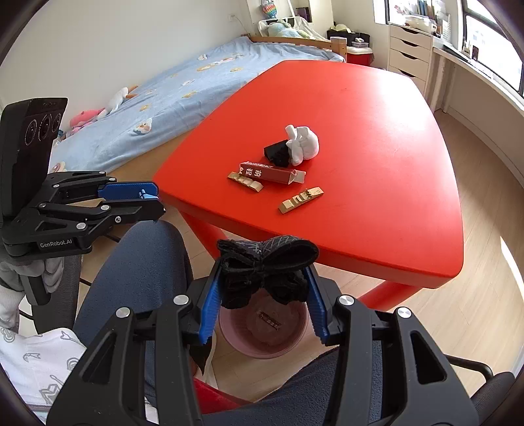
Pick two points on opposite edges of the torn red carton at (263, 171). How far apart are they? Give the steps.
Physical size: about 9.3 cm
Endpoints: (239, 168), (304, 178)
Apparent size = sqrt((304 - 239)^2 + (178 - 168)^2) = 66 px
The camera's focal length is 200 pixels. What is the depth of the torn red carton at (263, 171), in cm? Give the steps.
Depth = focal length * physical size / apparent size = 200 * 9.3 / 66 = 28.2 cm
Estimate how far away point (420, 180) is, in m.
0.23
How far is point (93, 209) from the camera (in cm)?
10.5
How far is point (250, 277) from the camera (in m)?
0.10
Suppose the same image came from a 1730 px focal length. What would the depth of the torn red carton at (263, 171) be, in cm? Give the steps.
Depth = focal length * physical size / apparent size = 1730 * 9.3 / 66 = 243.8 cm
